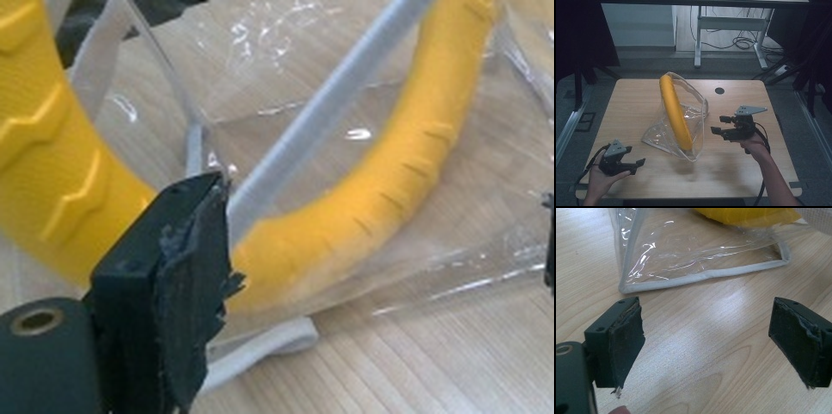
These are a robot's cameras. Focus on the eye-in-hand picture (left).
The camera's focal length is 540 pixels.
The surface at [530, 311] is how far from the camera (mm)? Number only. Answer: 248
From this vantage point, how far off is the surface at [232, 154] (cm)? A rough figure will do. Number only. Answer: 38
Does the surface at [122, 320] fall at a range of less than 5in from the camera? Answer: Yep.
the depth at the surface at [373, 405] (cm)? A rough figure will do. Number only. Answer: 24
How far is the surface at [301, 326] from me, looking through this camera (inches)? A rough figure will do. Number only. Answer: 11
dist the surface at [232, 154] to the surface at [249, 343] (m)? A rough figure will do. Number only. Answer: 0.16
